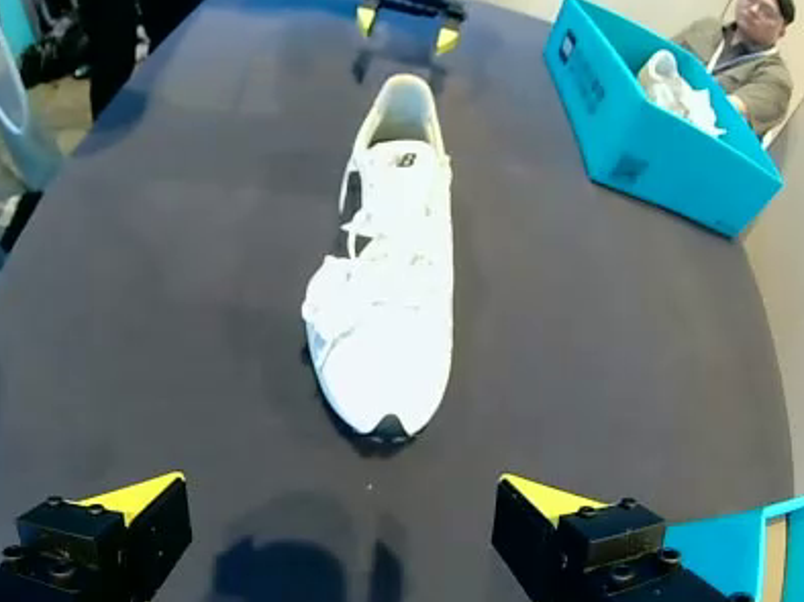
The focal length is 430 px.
The true width of the white shoe is 9.0 cm.
Between the white shoe and the box at pixel x=643, y=152, the lens is nearest to the white shoe.
